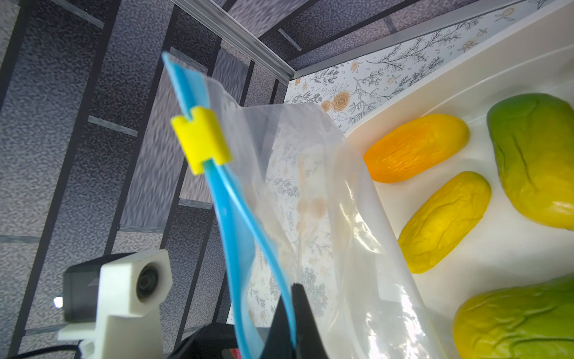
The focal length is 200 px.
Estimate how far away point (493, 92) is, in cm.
23.0
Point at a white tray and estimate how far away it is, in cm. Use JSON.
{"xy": [513, 252], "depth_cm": 19.7}
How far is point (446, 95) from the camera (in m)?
0.235
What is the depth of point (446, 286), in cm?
22.8
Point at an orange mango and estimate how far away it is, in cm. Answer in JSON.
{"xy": [429, 138], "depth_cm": 22.8}
